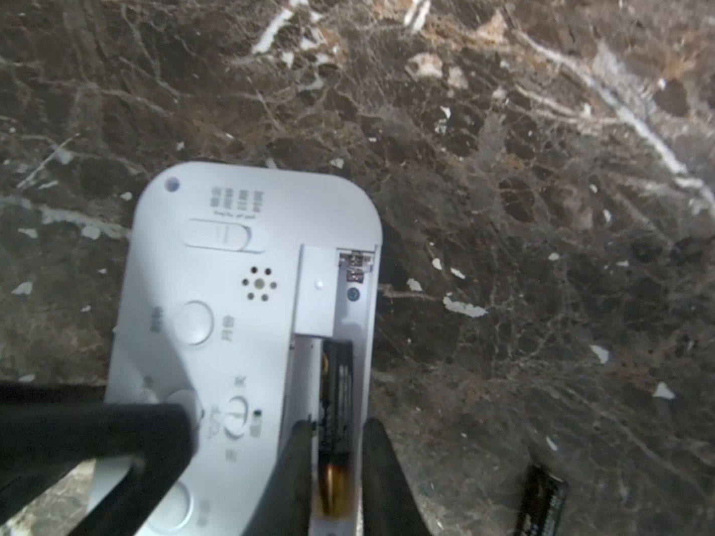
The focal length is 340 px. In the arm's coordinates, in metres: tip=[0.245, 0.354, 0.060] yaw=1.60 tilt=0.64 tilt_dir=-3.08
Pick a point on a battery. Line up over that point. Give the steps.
Battery: at (544, 496)
Going straight down, the gripper lands at: (335, 435)
Error right in the image ≈ 0.078 m
Error up in the image ≈ -0.032 m
Image right, in the arm's axes = (cos(yaw), sin(yaw)) = (cos(1.60), sin(1.60)) = (-0.029, 1.000)
Image up, in the arm's axes = (-sin(yaw), cos(yaw)) = (-1.000, -0.029)
Move = error right · image right + error up · image up = 0.078 · (-0.029, 1.000) + (-0.032) · (-1.000, -0.029) = (0.030, 0.079) m
Goal = tip + move = (0.245, 0.354) + (0.030, 0.079) = (0.275, 0.433) m
Distance to move = √(0.030² + 0.079²) = 0.085 m
Lined up before moving (within 0.02 m)? 0.085 ≥ 0.02, so no
